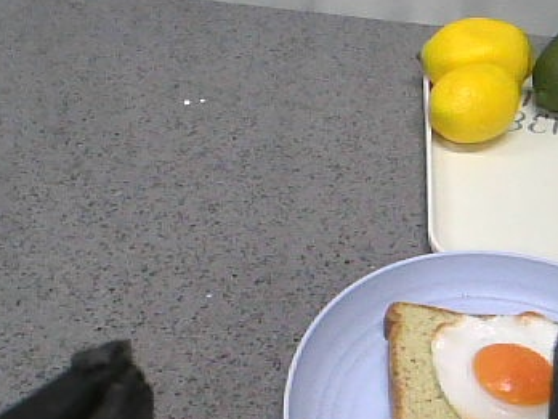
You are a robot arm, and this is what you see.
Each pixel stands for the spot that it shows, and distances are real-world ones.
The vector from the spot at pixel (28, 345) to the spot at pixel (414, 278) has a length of 205 millimeters.
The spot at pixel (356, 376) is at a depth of 394 millimeters.
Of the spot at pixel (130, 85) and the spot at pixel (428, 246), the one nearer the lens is the spot at pixel (428, 246).
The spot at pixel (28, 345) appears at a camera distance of 421 millimeters.
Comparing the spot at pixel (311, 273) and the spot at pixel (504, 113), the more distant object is the spot at pixel (504, 113).
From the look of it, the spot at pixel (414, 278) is 430 millimeters from the camera.
